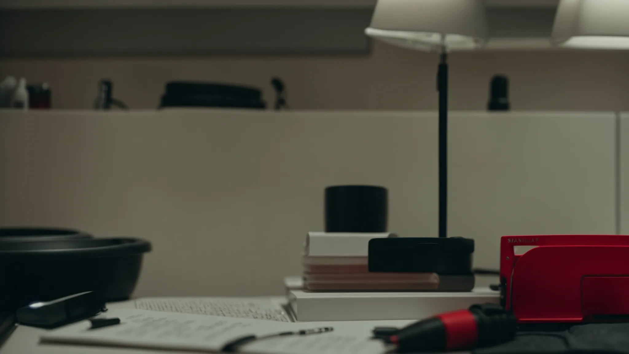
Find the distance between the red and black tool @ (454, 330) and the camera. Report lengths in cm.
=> From the lens, the red and black tool @ (454, 330) is about 89.7 centimeters away.
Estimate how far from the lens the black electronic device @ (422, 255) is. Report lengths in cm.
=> Measured from the camera, the black electronic device @ (422, 255) is 108.5 centimeters away.
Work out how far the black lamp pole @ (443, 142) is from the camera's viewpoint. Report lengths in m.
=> From the viewpoint of this photo, the black lamp pole @ (443, 142) is 1.225 meters away.
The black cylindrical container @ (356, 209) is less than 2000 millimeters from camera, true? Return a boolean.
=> true
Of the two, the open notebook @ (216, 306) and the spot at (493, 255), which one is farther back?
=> Comparing the spot at (493, 255) and the open notebook @ (216, 306), the more distant object is the spot at (493, 255).
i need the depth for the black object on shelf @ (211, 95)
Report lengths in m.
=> Looking through the camera, the black object on shelf @ (211, 95) is about 1.456 meters away.
